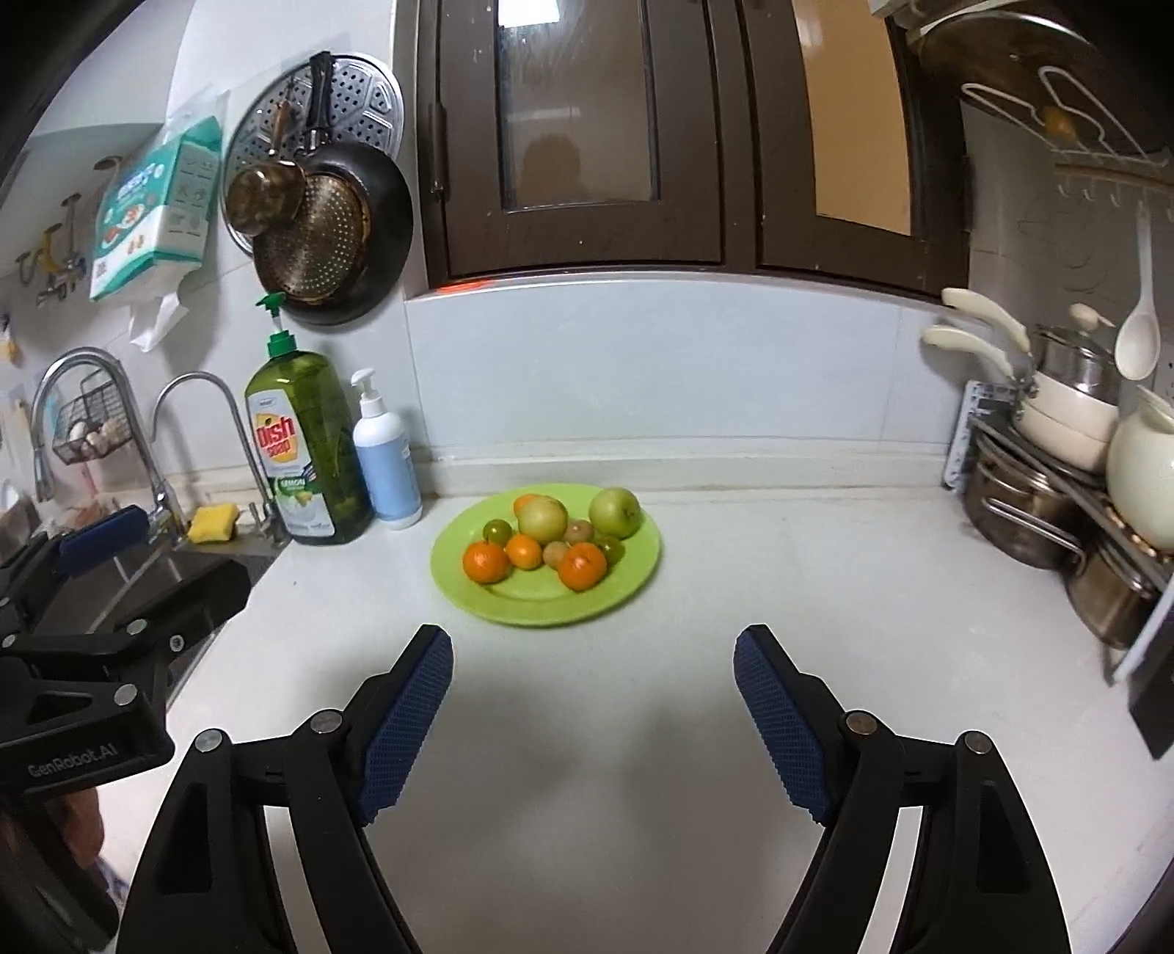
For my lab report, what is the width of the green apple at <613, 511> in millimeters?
Just about 51 millimeters.
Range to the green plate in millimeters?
The green plate sits about 385 millimeters away.
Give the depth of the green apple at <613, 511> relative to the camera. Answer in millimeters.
About 419 millimeters.
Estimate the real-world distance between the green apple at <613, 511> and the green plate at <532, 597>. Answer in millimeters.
That's roughly 109 millimeters.
